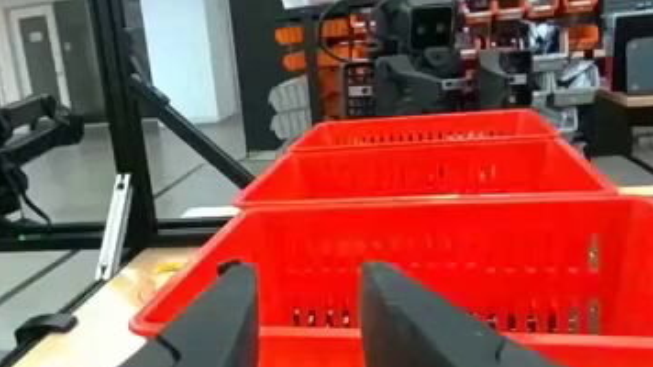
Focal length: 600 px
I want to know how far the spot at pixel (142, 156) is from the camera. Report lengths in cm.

Around 79.9 cm

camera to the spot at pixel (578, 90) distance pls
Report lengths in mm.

Around 2430 mm

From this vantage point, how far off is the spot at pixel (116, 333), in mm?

Around 586 mm

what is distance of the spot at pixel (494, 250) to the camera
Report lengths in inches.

Around 10.0 in

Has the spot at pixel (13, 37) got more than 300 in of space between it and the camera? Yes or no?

No

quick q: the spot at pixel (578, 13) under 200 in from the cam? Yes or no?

Yes

